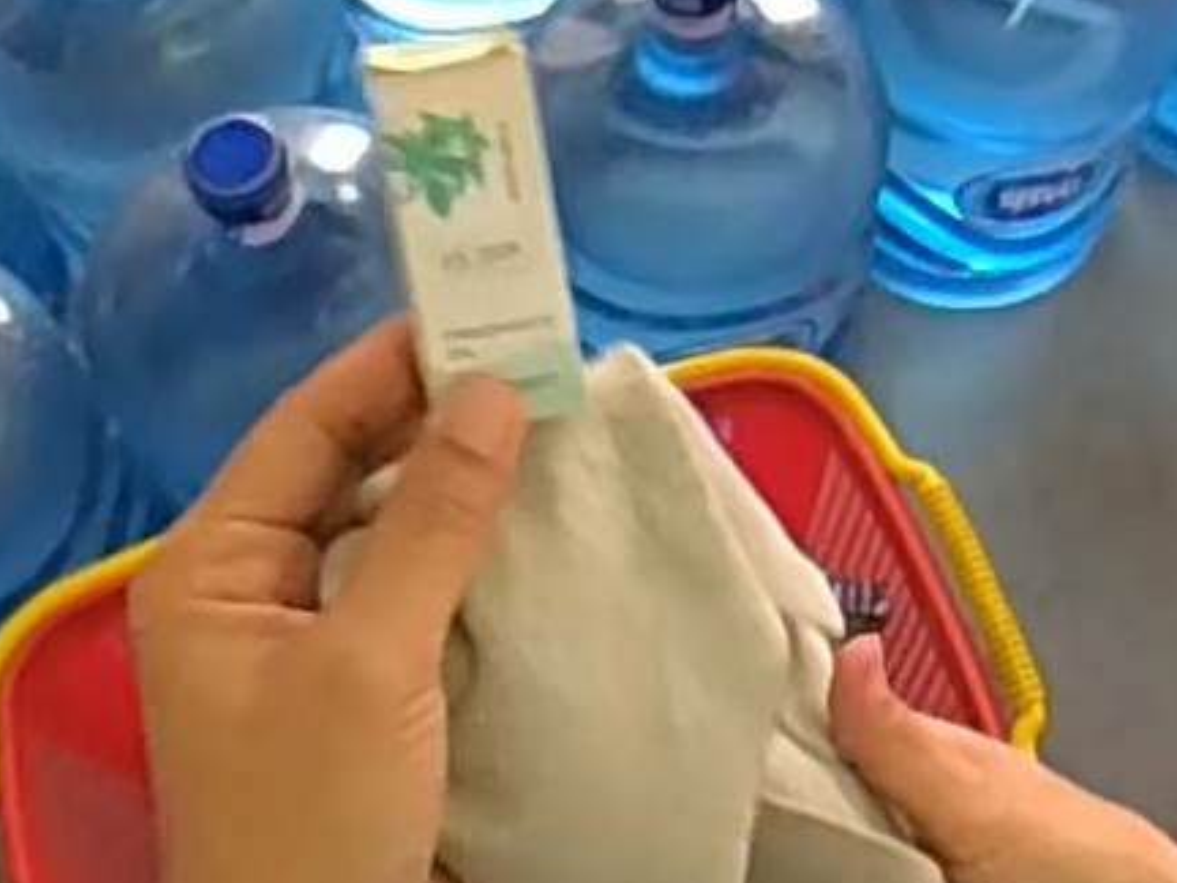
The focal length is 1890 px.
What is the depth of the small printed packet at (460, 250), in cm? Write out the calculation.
Endpoints: (465, 39), (535, 420)
Physical size ≈ 7.0 cm
Apparent size = √((535 - 465)² + (420 - 39)²) = 387 px
Depth = focal length · physical size / apparent size = 1890 · 7.0 / 387 = 34.2 cm
